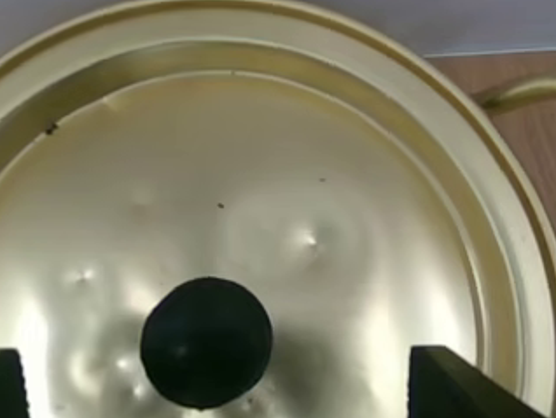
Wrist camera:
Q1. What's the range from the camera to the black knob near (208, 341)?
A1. ~151mm

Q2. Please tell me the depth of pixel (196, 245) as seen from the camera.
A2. ~165mm

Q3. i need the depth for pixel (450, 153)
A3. ~168mm

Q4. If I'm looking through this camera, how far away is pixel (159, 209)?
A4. ~167mm

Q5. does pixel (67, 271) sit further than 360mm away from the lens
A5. No

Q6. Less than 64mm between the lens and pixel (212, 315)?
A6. No

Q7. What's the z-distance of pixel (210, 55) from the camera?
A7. ~169mm

